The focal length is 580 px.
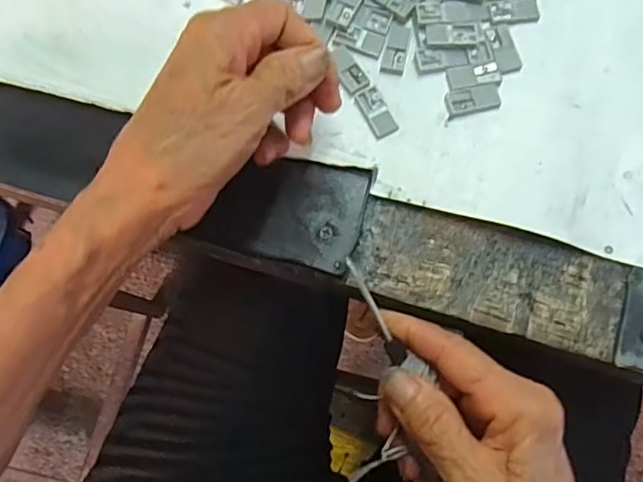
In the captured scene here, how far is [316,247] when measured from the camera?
29.0 centimetres

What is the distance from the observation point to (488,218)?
298mm

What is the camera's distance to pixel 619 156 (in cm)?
31.3

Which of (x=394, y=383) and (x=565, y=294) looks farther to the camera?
(x=565, y=294)

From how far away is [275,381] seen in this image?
0.367 meters

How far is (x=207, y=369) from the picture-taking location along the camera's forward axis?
0.353 m

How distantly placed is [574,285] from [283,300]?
0.555ft

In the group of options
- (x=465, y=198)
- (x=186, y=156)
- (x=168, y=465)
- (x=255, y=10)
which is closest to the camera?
(x=186, y=156)

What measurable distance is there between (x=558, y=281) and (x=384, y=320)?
106mm

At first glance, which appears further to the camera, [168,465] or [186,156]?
[168,465]

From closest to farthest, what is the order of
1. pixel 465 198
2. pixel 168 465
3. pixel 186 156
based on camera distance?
pixel 186 156, pixel 465 198, pixel 168 465

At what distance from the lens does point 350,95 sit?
1.042ft

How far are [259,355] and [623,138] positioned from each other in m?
0.244

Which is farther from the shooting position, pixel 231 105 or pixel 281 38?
pixel 281 38

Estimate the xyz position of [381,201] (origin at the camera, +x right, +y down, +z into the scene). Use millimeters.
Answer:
(32, -21, 307)

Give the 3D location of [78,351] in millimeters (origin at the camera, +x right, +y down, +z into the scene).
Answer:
(-403, 183, 955)

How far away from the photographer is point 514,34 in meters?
0.324

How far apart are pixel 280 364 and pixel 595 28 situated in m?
0.274

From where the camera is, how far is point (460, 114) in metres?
0.312

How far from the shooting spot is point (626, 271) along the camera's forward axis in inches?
11.85

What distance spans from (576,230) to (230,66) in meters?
0.195

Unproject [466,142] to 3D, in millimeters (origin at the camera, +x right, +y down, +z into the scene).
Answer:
(78, -53, 309)

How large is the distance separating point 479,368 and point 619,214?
0.132m
